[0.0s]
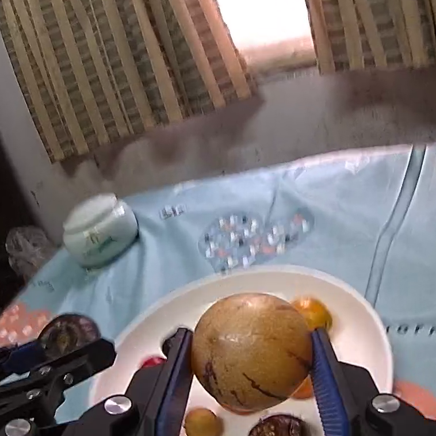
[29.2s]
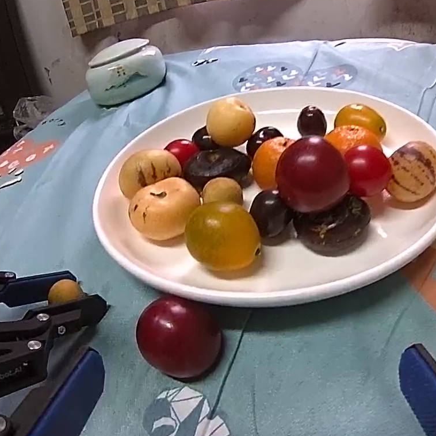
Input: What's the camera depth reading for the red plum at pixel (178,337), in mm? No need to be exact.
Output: 150 mm.
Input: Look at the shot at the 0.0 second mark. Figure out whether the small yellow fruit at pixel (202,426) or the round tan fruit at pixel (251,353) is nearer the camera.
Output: The round tan fruit.
